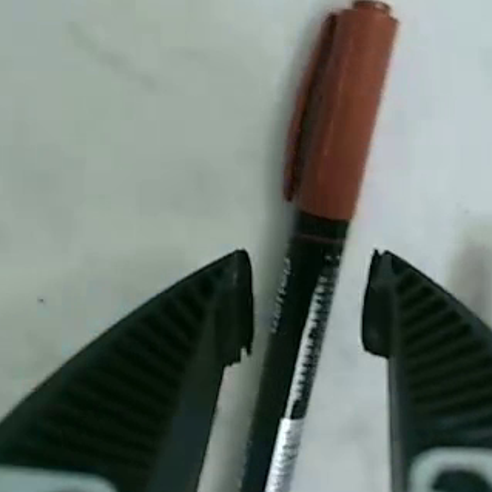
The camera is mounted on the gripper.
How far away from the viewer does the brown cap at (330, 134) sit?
About 143 mm
